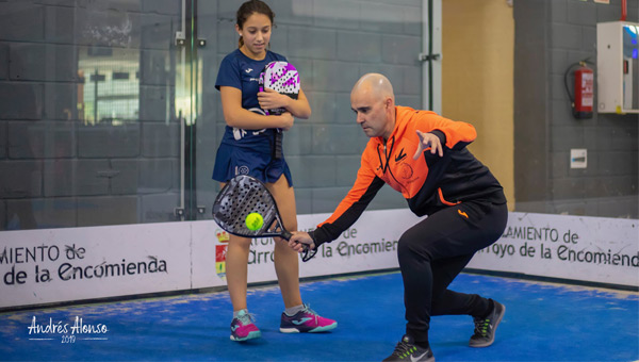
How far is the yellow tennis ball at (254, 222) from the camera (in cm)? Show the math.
Edges: (244, 221), (264, 221)
Real size ≈ 7.9 cm
Size in the image = 264 - 244 = 20 px
Focal length ≈ 800 px
Depth = focal length · real size / size in the image = 800 · 7.9 / 20 = 316.0 cm
